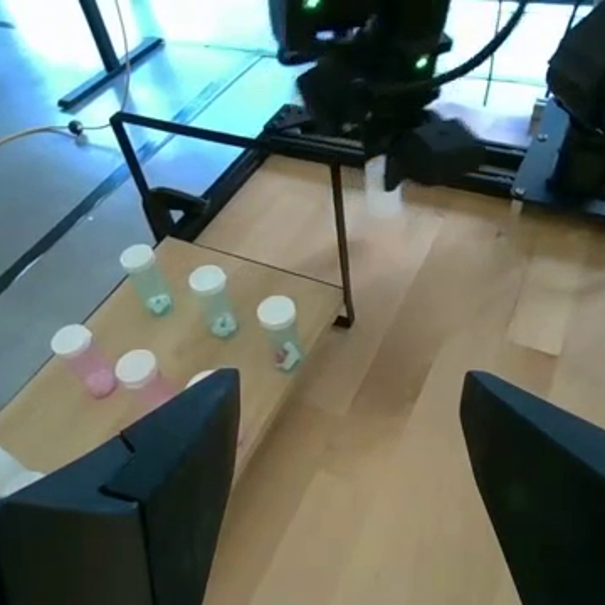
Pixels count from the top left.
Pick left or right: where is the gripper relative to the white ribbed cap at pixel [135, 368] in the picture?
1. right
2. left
1. right
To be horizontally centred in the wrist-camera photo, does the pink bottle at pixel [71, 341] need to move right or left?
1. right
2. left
1. right
